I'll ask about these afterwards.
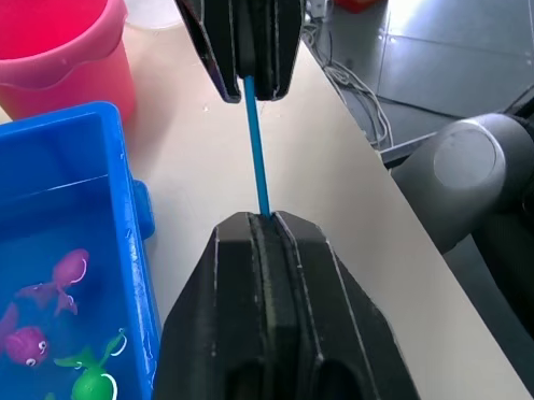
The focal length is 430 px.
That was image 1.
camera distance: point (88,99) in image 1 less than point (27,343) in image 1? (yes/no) No
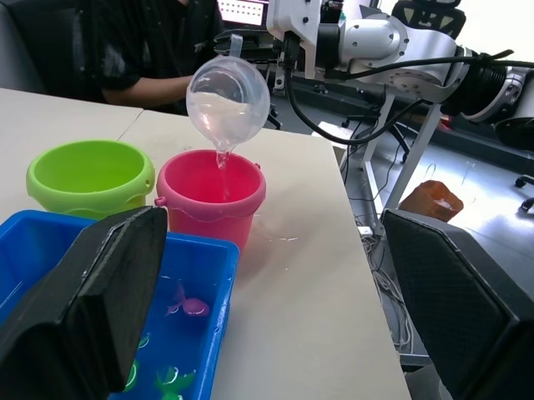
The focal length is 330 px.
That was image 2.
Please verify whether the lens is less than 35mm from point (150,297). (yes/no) No
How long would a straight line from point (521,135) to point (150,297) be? 389mm
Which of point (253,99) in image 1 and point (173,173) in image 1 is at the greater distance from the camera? Point (173,173) in image 1
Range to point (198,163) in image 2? 365mm
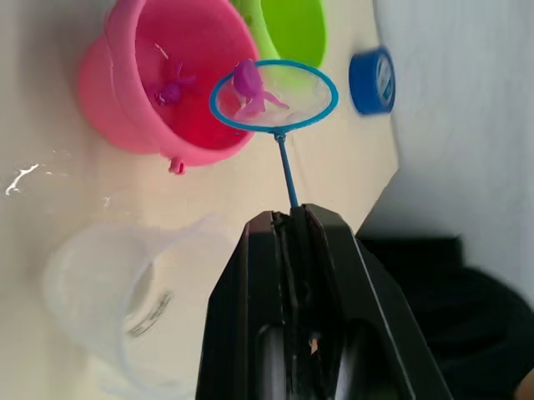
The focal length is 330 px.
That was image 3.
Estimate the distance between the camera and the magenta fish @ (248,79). 204mm
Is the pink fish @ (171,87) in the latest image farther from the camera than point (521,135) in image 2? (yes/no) No
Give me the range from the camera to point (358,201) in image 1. 283mm
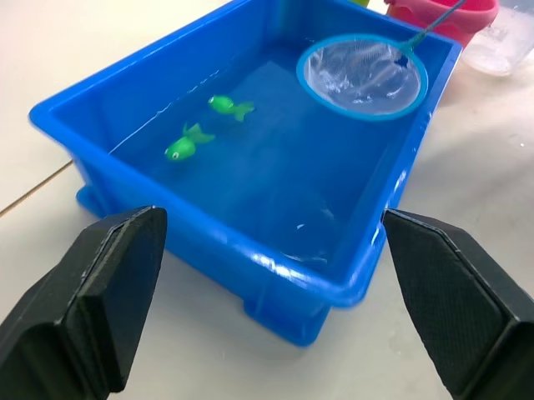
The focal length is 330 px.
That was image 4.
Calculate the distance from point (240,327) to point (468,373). 141mm
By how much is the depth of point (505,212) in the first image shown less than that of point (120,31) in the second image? 421mm
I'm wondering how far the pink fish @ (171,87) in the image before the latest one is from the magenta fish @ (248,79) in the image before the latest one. 73mm
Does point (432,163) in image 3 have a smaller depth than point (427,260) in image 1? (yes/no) No
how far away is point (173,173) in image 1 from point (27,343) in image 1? 136mm
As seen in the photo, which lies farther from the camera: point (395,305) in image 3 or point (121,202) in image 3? Point (121,202) in image 3
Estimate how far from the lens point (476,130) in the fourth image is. 357mm
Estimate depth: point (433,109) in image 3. 739mm
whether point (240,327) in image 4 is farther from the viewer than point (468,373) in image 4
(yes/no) Yes
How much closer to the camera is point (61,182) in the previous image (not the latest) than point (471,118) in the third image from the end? 138mm
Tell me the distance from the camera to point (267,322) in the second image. 311mm
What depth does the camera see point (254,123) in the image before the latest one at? 193mm
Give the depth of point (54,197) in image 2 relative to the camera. 280mm
